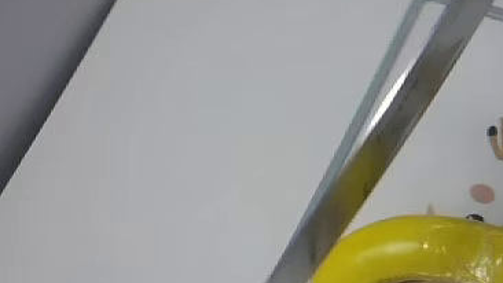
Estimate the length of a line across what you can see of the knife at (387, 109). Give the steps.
Actual span ~ 3.4 cm
Opposite edges: (368, 97), (414, 126)
Apparent span = sqrt((414 - 368)**2 + (126 - 97)**2) = 54 px
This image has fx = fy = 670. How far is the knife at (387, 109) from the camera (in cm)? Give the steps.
Depth = focal length * actual span / apparent span = 670 * 3.4 / 54 = 42.2 cm
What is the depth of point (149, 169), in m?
0.454
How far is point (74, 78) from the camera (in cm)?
49.8
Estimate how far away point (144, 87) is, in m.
0.473
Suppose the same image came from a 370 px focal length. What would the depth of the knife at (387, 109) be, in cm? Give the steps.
Depth = focal length * actual span / apparent span = 370 * 3.4 / 54 = 23.3 cm
